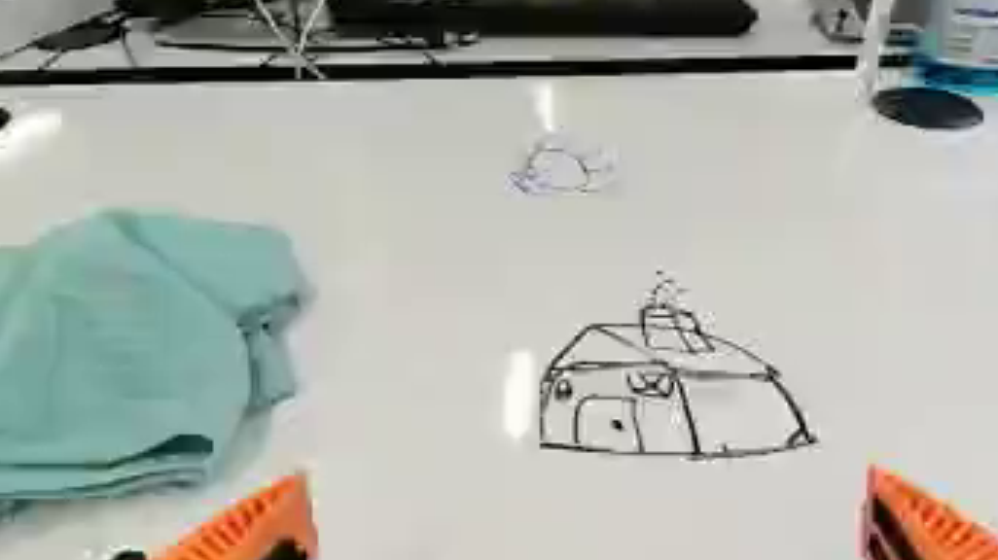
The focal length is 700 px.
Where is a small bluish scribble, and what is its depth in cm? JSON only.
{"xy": [564, 167], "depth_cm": 52.1}
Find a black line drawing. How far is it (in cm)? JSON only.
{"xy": [672, 395], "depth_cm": 33.7}
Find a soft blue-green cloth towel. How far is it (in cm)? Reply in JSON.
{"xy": [86, 377], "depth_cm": 29.0}
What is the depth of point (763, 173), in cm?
51.3
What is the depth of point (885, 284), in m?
0.405
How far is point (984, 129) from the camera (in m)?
0.568
